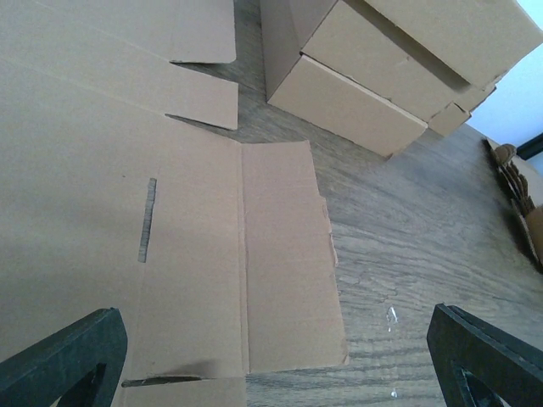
Along where the gripper points, the separation between its tips and the large flat sheet at (102,170) is 0.121 metres.
Measured sideways from the fingers, the position of the large flat sheet at (102,170) is 0.107 metres left.
